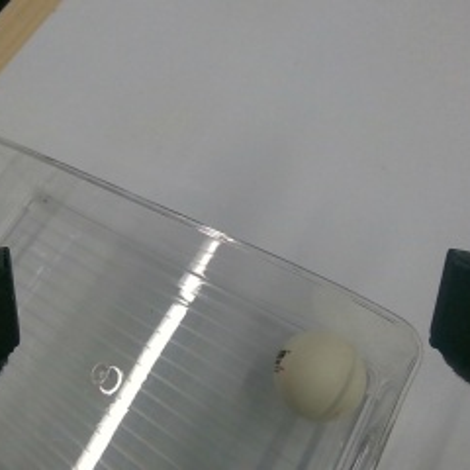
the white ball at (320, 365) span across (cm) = 4
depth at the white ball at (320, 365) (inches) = 7
